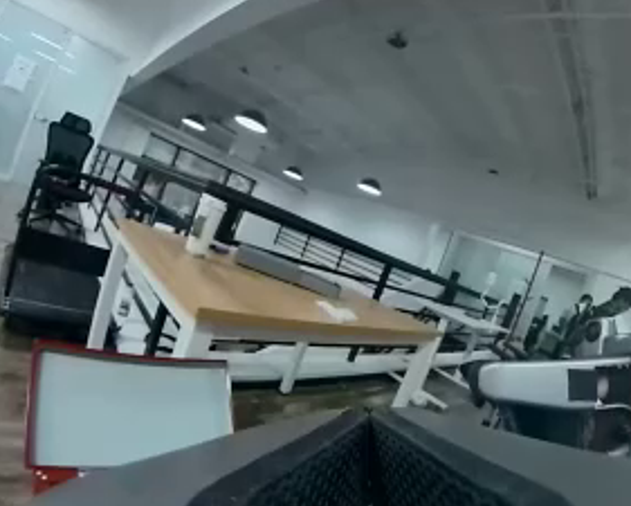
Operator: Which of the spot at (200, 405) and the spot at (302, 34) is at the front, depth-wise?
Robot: the spot at (200, 405)
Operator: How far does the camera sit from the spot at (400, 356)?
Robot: 3.26 m
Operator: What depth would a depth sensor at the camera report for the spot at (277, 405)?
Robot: 1.82 m
